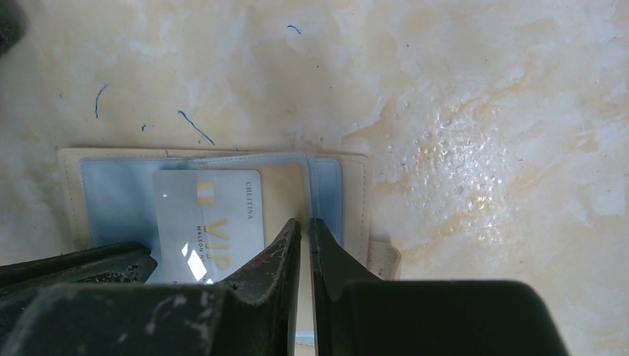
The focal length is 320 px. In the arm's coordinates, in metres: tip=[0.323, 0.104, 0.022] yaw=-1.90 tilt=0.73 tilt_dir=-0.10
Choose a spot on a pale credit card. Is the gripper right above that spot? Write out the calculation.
Pale credit card: pixel (208, 200)
Spot straight below the gripper: (310, 218)
Offset right in the image ~ -0.050 m
Offset up in the image ~ 0.008 m
Image right, in the arm's axes = (cos(yaw), sin(yaw)) = (cos(-1.90), sin(-1.90)) = (-0.323, -0.946)
Image up, in the arm's axes = (-sin(yaw), cos(yaw)) = (0.946, -0.323)
Move = offset right * image right + offset up * image up = -0.050 * (-0.323, -0.946) + 0.008 * (0.946, -0.323) = (0.024, 0.045) m
Target = tip + move = (0.323, 0.104) + (0.024, 0.045) = (0.347, 0.149) m
Length of the move = sqrt(0.024**2 + 0.045**2) = 0.051 m
Lined up (within 0.02 m)? 0.051 >= 0.02, so no
